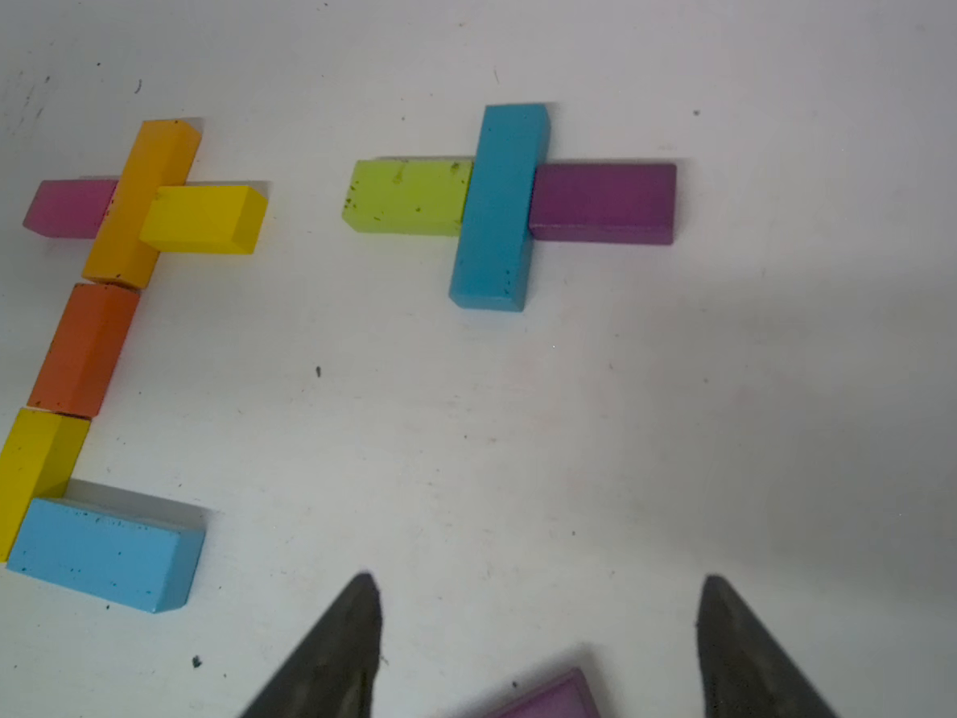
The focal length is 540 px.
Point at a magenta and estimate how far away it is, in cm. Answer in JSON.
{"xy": [67, 207], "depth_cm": 30.5}
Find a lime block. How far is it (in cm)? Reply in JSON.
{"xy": [406, 194], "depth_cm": 24.8}
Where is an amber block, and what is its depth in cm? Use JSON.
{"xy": [142, 204], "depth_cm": 29.0}
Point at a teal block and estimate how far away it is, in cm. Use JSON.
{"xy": [497, 207], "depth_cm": 23.5}
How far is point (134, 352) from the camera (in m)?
0.276
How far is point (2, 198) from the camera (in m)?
0.343
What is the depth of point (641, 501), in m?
0.196
